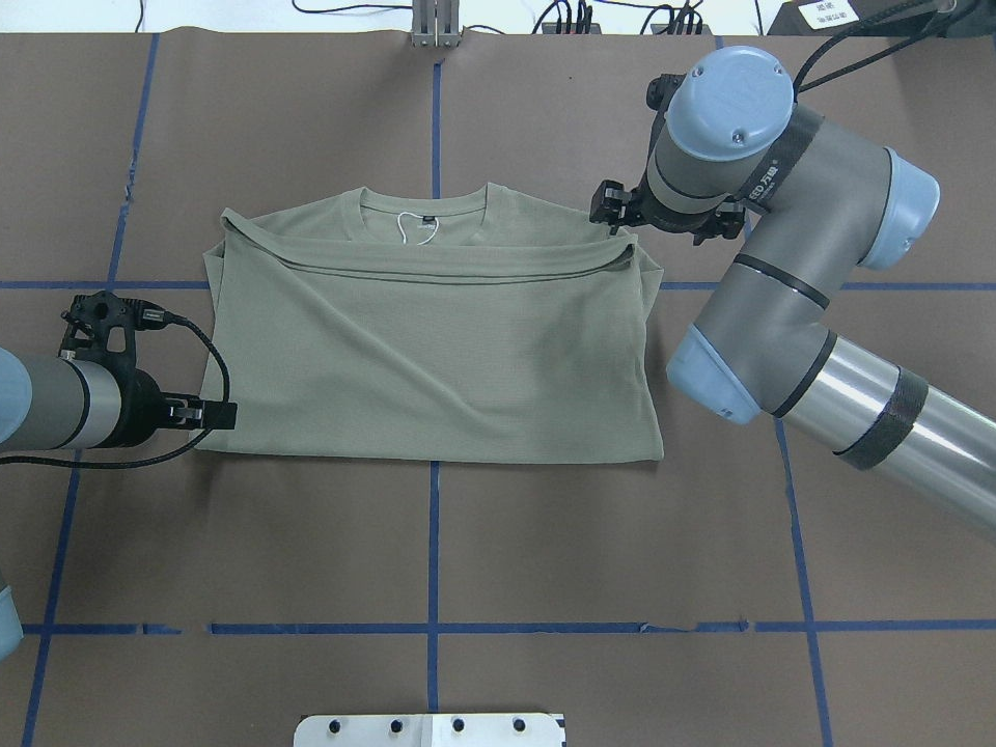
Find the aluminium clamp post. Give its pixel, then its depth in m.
(435, 22), 0.990 m
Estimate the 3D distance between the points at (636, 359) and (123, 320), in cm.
53.7
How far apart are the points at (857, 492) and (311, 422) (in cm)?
62.1
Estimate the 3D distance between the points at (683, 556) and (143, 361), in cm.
65.6
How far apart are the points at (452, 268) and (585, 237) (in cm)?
17.6
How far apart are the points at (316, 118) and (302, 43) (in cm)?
13.3
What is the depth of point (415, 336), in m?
0.86
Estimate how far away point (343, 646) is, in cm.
75.3
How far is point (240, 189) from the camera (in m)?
0.94
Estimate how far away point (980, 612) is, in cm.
76.8
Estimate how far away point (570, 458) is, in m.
0.82
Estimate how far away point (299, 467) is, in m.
0.82
